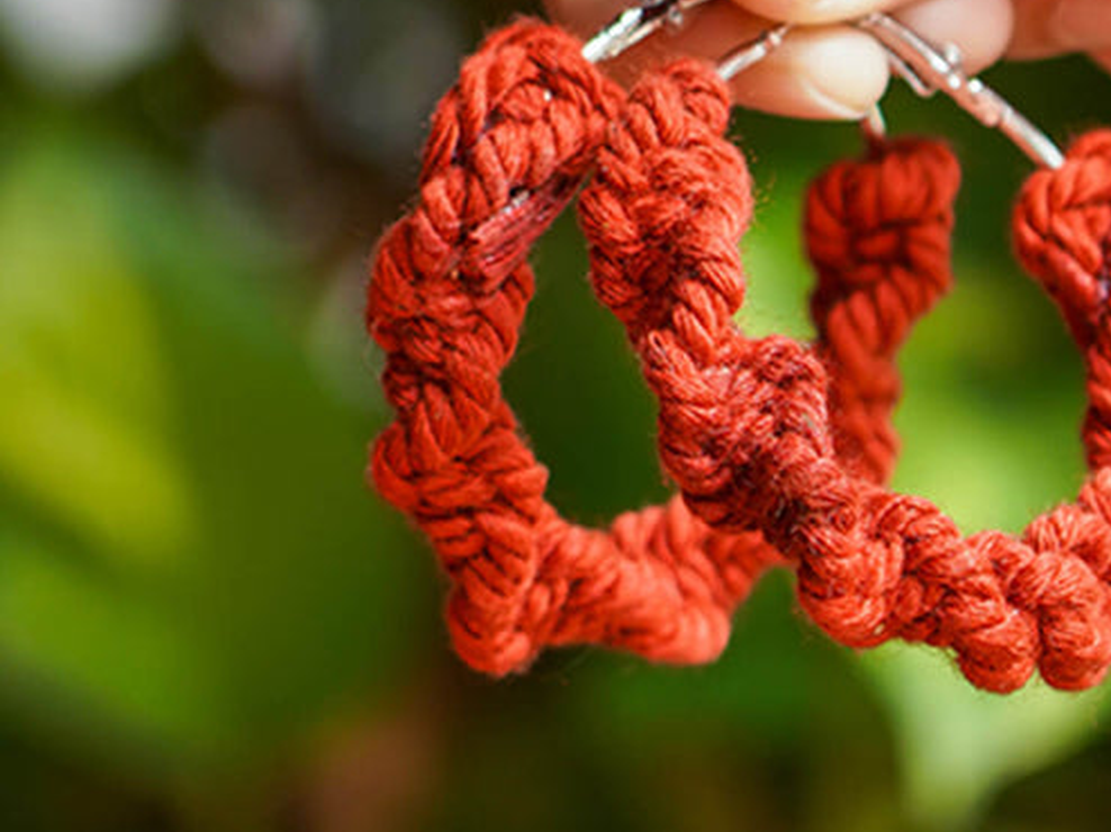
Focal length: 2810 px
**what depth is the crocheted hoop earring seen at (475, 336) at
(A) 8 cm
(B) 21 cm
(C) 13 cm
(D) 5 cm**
B

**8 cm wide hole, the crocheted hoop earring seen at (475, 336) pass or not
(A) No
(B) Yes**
B

